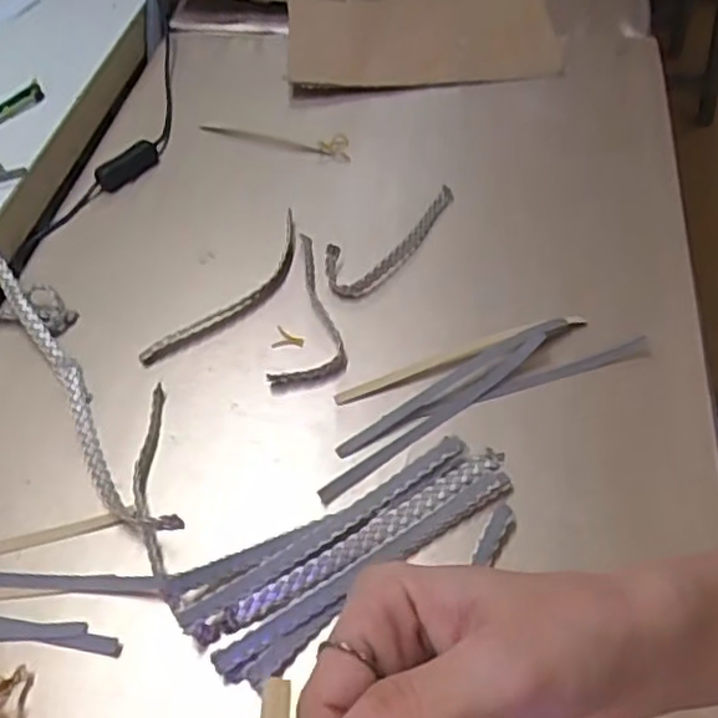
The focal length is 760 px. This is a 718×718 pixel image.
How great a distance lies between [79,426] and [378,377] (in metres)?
0.207

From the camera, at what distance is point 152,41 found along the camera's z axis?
0.831m

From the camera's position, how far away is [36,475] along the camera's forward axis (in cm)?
50.1

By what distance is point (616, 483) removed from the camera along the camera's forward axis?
19.22 inches

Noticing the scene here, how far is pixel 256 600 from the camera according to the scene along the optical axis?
43.2cm

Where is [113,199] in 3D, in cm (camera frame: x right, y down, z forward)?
(-22.1, -14.4, 68.8)

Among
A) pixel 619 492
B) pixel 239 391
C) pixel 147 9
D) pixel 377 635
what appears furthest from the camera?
pixel 147 9

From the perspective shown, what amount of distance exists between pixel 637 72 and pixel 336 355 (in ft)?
1.485

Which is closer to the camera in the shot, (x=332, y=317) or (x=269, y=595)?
(x=269, y=595)

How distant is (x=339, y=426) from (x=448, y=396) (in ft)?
0.253

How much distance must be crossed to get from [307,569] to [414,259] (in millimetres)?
274

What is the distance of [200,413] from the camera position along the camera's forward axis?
1.736ft

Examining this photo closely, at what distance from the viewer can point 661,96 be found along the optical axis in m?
0.747

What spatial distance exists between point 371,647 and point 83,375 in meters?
0.388

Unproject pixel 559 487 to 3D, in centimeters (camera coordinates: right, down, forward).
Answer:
(12.6, 8.1, 48.0)

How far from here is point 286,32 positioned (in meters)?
0.834

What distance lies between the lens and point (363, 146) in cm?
68.4

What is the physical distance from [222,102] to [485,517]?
1.600 feet

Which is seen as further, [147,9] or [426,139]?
[147,9]

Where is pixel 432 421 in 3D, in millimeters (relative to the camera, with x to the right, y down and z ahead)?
(49, 41, 506)

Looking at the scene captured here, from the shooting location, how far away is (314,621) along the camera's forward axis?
1.396 feet

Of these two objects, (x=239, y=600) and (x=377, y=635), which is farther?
(x=239, y=600)

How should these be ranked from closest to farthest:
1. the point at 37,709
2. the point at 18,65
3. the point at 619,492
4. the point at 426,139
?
the point at 37,709
the point at 619,492
the point at 426,139
the point at 18,65
